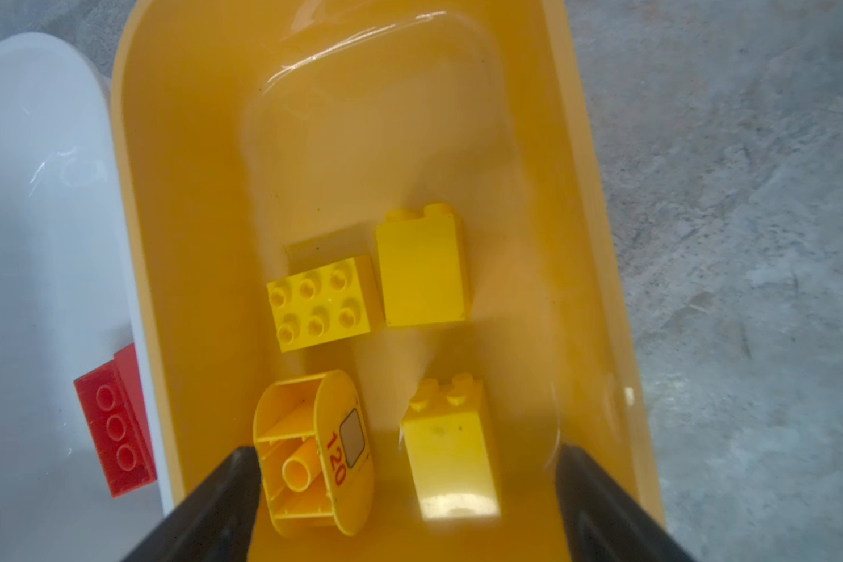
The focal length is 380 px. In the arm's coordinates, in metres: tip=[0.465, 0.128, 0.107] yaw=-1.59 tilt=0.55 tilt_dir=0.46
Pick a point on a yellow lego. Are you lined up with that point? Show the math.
Yellow lego: at (445, 422)
Spot straight below the gripper: (453, 375)
Gap right in the image ≈ 0.000 m
Gap up in the image ≈ -0.010 m
Image right, in the arm's axes = (cos(yaw), sin(yaw)) = (cos(-1.59), sin(-1.59)) = (-0.019, -1.000)
Image up, in the arm's axes = (-sin(yaw), cos(yaw)) = (1.000, -0.019)
Move = gap right · image right + gap up · image up = 0.000 · (-0.019, -1.000) + (-0.010) · (1.000, -0.019) = (-0.010, 0.000) m
Target = tip + move = (0.465, 0.128) + (-0.010, 0.000) = (0.455, 0.128) m
Distance to move = √((-0.010)² + 0.000²) = 0.010 m
Lined up (within 0.02 m)? 0.010 < 0.02, so yes
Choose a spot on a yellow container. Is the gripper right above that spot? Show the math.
Yellow container: at (347, 62)
Spot straight below the gripper: (453, 375)
Gap right in the image ≈ -0.052 m
Gap up in the image ≈ 0.138 m
Image right, in the arm's axes = (cos(yaw), sin(yaw)) = (cos(-1.59), sin(-1.59)) = (-0.019, -1.000)
Image up, in the arm's axes = (-sin(yaw), cos(yaw)) = (1.000, -0.019)
Move = gap right · image right + gap up · image up = -0.052 · (-0.019, -1.000) + 0.138 · (1.000, -0.019) = (0.139, 0.049) m
Target = tip + move = (0.465, 0.128) + (0.139, 0.049) = (0.604, 0.177) m
Distance to move = √(0.139² + 0.049²) = 0.147 m
Lined up (within 0.02 m)? 0.147 ≥ 0.02, so no
